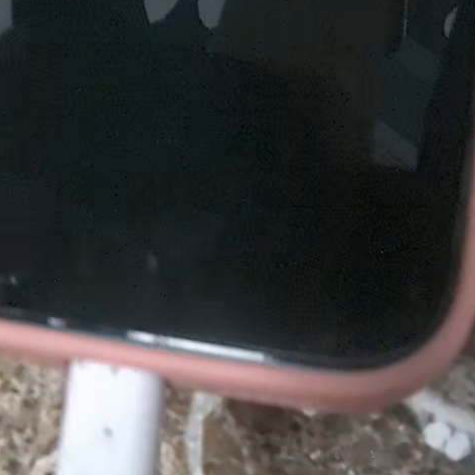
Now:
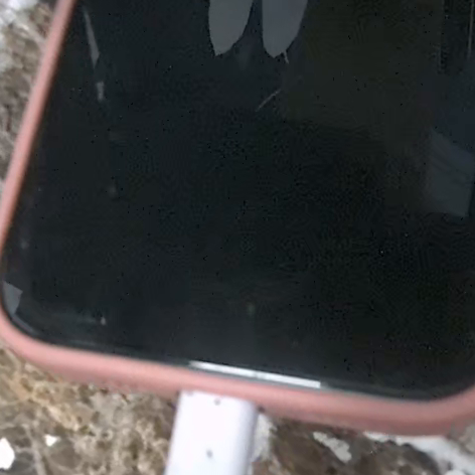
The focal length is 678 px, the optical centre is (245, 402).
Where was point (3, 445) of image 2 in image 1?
out of view
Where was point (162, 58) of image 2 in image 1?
moved
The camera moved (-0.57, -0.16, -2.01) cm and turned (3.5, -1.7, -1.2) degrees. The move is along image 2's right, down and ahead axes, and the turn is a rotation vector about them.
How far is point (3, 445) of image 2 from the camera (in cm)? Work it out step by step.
In image 1: out of view, so can't triangulate
Depth ~ 14.7 cm
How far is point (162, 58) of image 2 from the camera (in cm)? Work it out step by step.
In image 1: it moved, so can't triangulate
Depth ~ 9.2 cm
